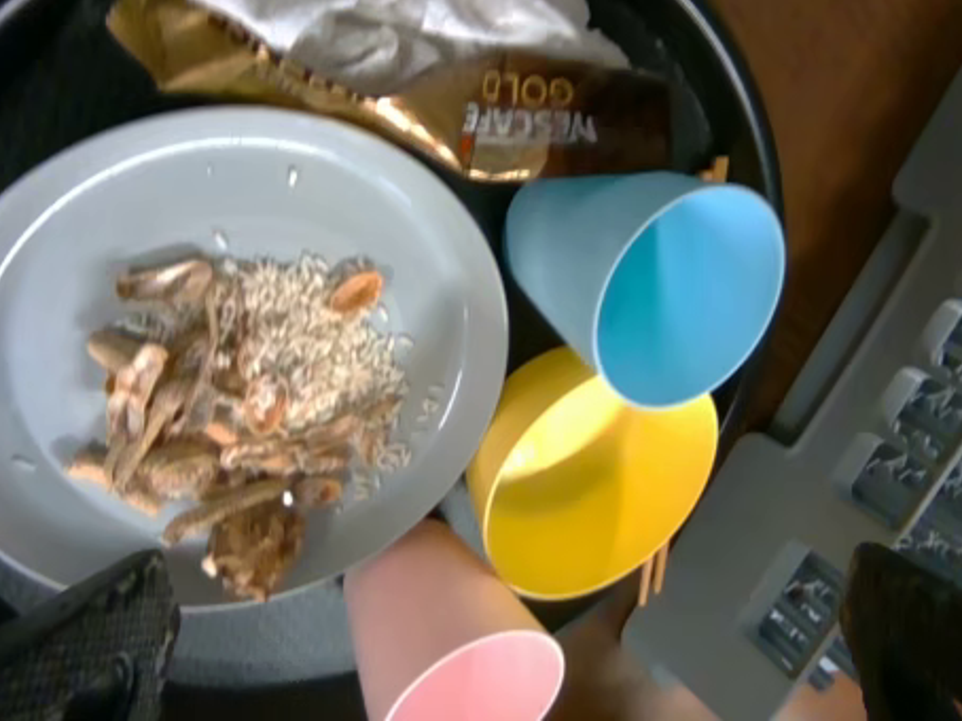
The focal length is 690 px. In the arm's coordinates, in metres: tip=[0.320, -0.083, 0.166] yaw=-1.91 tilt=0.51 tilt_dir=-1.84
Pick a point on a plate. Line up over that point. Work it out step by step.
Plate: at (246, 183)
Spot straight below the gripper: (268, 259)
Gap right in the picture ≈ -0.004 m
Gap up in the picture ≈ 0.025 m
Picture right, in the arm's axes = (cos(yaw), sin(yaw)) = (cos(-1.91), sin(-1.91)) = (-0.333, -0.943)
Picture up, in the arm's axes = (-sin(yaw), cos(yaw)) = (0.943, -0.333)
Move = gap right * picture right + gap up * picture up = -0.004 * (-0.333, -0.943) + 0.025 * (0.943, -0.333) = (0.025, -0.005) m
Target = tip + move = (0.320, -0.083) + (0.025, -0.005) = (0.345, -0.088) m
Distance to move = sqrt(0.025^2 + (-0.005)^2) = 0.025 m
Lined up before the move (within 0.02 m)? 0.025 >= 0.02, so no
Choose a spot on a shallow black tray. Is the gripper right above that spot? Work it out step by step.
Shallow black tray: at (26, 83)
Spot straight below the gripper: (268, 259)
Gap right in the picture ≈ -0.055 m
Gap up in the picture ≈ 0.057 m
Picture right, in the arm's axes = (cos(yaw), sin(yaw)) = (cos(-1.91), sin(-1.91)) = (-0.333, -0.943)
Picture up, in the arm's axes = (-sin(yaw), cos(yaw)) = (0.943, -0.333)
Move = gap right * picture right + gap up * picture up = -0.055 * (-0.333, -0.943) + 0.057 * (0.943, -0.333) = (0.072, 0.033) m
Target = tip + move = (0.320, -0.083) + (0.072, 0.033) = (0.392, -0.050) m
Distance to move = sqrt(0.072^2 + 0.033^2) = 0.079 m
Lined up (within 0.02 m)? 0.079 >= 0.02, so no
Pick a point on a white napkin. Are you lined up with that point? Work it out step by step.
White napkin: at (373, 20)
Spot straight below the gripper: (268, 259)
Gap right in the picture ≈ 0.031 m
Gap up in the picture ≈ 0.072 m
Picture right, in the arm's axes = (cos(yaw), sin(yaw)) = (cos(-1.91), sin(-1.91)) = (-0.333, -0.943)
Picture up, in the arm's axes = (-sin(yaw), cos(yaw)) = (0.943, -0.333)
Move = gap right * picture right + gap up * picture up = 0.031 * (-0.333, -0.943) + 0.072 * (0.943, -0.333) = (0.058, -0.053) m
Target = tip + move = (0.320, -0.083) + (0.058, -0.053) = (0.378, -0.136) m
Distance to move = sqrt(0.058^2 + (-0.053)^2) = 0.079 m
Lined up (within 0.02 m)? 0.079 >= 0.02, so no
